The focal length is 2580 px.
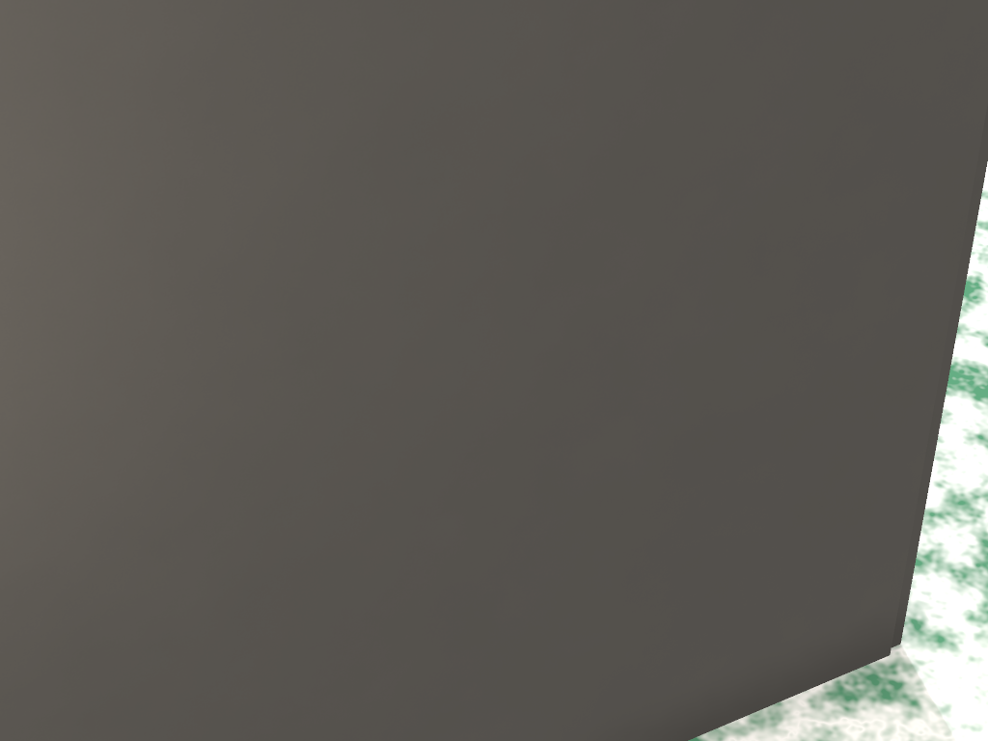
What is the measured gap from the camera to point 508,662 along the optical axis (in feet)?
3.456

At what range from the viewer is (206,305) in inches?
33.78

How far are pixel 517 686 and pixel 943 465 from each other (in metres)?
0.332

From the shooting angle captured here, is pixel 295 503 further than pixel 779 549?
No

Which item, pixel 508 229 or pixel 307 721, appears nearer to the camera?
pixel 508 229

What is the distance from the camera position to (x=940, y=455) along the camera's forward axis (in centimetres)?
130.8

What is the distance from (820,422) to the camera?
1068 mm

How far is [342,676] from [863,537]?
259 mm

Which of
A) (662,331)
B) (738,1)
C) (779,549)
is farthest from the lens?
(779,549)

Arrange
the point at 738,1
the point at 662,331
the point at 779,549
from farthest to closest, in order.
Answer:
1. the point at 779,549
2. the point at 662,331
3. the point at 738,1

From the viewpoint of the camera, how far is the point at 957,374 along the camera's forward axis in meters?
1.359

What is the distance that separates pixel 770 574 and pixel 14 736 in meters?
0.347

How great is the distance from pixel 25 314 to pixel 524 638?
0.307m

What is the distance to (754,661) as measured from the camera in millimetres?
1144

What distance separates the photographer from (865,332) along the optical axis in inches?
41.28

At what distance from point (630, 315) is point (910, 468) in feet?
0.684

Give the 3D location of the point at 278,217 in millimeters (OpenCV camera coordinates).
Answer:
(-71, -51, 852)

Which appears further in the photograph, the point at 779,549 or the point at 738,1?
the point at 779,549

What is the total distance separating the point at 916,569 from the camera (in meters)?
1.243

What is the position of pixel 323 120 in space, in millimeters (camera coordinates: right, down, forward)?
(-55, -81, 838)

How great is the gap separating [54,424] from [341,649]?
188 mm

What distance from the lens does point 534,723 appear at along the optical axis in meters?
1.086

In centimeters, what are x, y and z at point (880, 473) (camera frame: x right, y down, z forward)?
(16.6, 4.4, 111.0)
